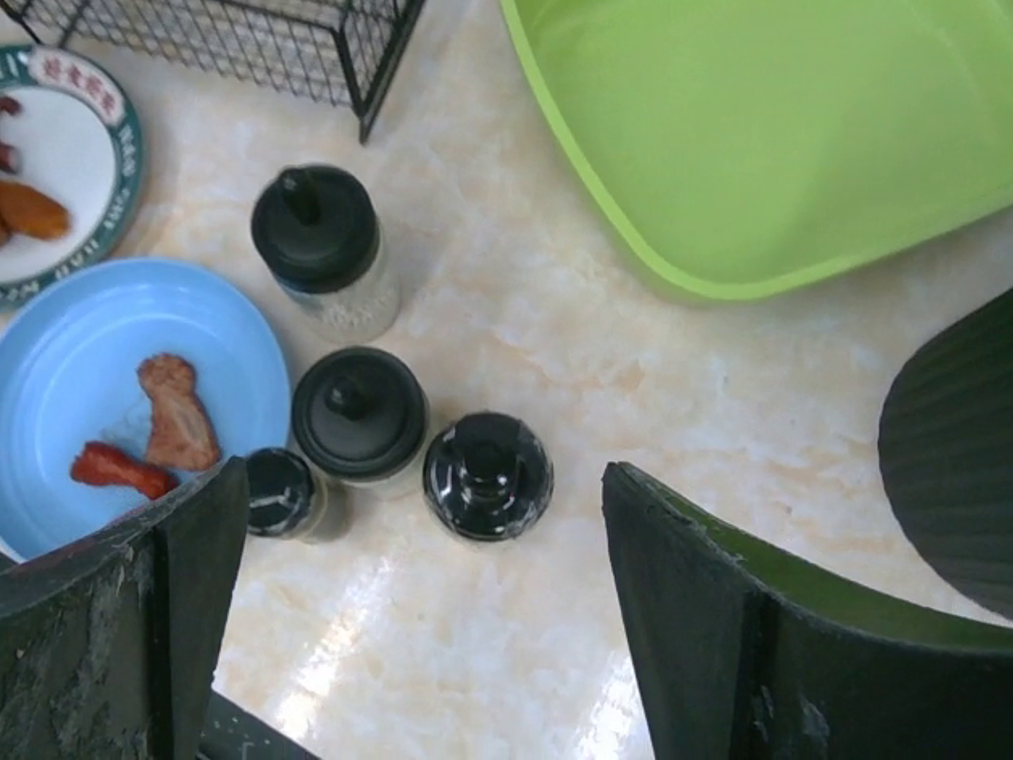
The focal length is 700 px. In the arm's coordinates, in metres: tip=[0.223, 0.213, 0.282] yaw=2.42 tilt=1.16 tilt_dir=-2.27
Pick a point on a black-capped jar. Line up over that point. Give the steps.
Black-capped jar: pixel (486, 468)
Going straight down, the gripper lands at: (451, 533)
Offset right in the image: about 0.015 m
Offset up in the image: about 0.025 m
Image right, in the arm's axes = (cos(yaw), sin(yaw)) = (cos(2.42), sin(2.42)) = (-0.751, 0.661)
Image up, in the arm's axes = (-sin(yaw), cos(yaw)) = (-0.661, -0.751)
Move = offset right * image right + offset up * image up = 0.015 * (-0.751, 0.661) + 0.025 * (-0.661, -0.751) = (-0.028, -0.009) m
Target = tip + move = (0.223, 0.213) + (-0.028, -0.009) = (0.195, 0.204) m
Distance to move = sqrt((-0.028)^2 + (-0.009)^2) = 0.029 m
Lined up before the move (within 0.02 m)? 0.029 >= 0.02, so no
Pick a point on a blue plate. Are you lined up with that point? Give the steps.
Blue plate: pixel (136, 309)
Going straight down, the gripper lands at: (451, 533)
Offset right in the image: about -0.204 m
Offset up in the image: about 0.146 m
Image right, in the arm's axes = (cos(yaw), sin(yaw)) = (cos(2.42), sin(2.42)) = (-0.751, 0.661)
Image up, in the arm's axes = (-sin(yaw), cos(yaw)) = (-0.661, -0.751)
Move = offset right * image right + offset up * image up = -0.204 * (-0.751, 0.661) + 0.146 * (-0.661, -0.751) = (0.057, -0.244) m
Target = tip + move = (0.223, 0.213) + (0.057, -0.244) = (0.280, -0.031) m
Distance to move = sqrt(0.057^2 + (-0.244)^2) = 0.251 m
Lined up (within 0.02 m)? 0.251 >= 0.02, so no
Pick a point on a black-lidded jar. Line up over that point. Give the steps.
Black-lidded jar: pixel (315, 223)
Going straight down, the gripper lands at: (451, 533)
Offset right in the image: about -0.066 m
Offset up in the image: about 0.146 m
Image right, in the arm's axes = (cos(yaw), sin(yaw)) = (cos(2.42), sin(2.42)) = (-0.751, 0.661)
Image up, in the arm's axes = (-sin(yaw), cos(yaw)) = (-0.661, -0.751)
Move = offset right * image right + offset up * image up = -0.066 * (-0.751, 0.661) + 0.146 * (-0.661, -0.751) = (-0.047, -0.153) m
Target = tip + move = (0.223, 0.213) + (-0.047, -0.153) = (0.176, 0.060) m
Distance to move = sqrt((-0.047)^2 + (-0.153)^2) = 0.160 m
Lined up before the move (within 0.02 m)? 0.160 >= 0.02, so no
